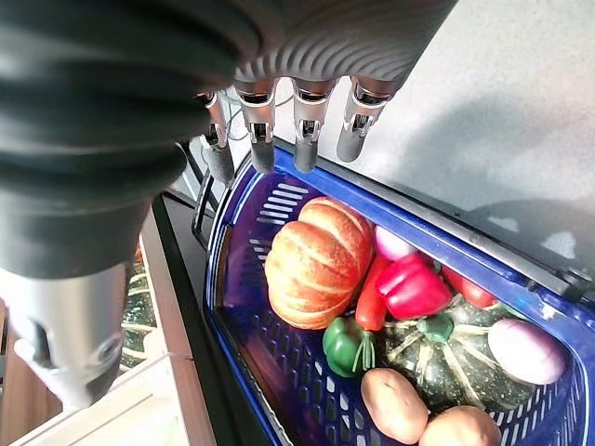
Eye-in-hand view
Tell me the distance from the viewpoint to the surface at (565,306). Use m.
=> 0.21
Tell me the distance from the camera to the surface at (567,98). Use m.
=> 0.50
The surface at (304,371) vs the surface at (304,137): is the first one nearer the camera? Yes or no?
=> No.
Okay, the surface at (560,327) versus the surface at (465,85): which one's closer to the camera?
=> surface at (560,327)
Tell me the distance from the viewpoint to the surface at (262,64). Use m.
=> 0.08
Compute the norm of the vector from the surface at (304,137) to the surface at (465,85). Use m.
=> 0.63
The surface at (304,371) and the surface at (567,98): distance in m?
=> 0.64
